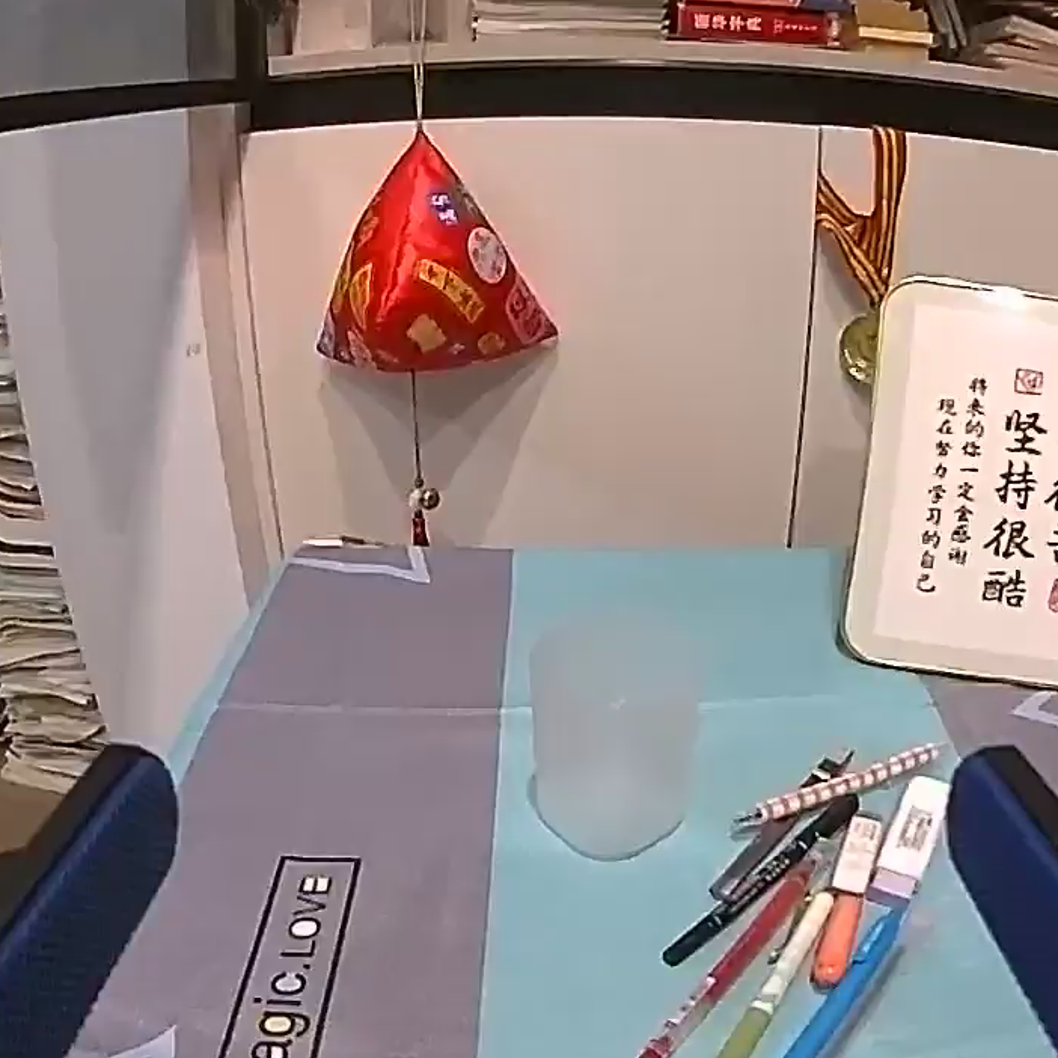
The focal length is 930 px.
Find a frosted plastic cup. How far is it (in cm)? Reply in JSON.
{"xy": [614, 787], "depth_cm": 39.3}
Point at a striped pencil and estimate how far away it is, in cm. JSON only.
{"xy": [814, 795], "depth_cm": 42.7}
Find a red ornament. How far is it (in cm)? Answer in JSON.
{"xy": [430, 291], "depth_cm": 67.7}
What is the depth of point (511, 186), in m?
0.775
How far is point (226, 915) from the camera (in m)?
0.364
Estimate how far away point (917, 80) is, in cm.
73.2
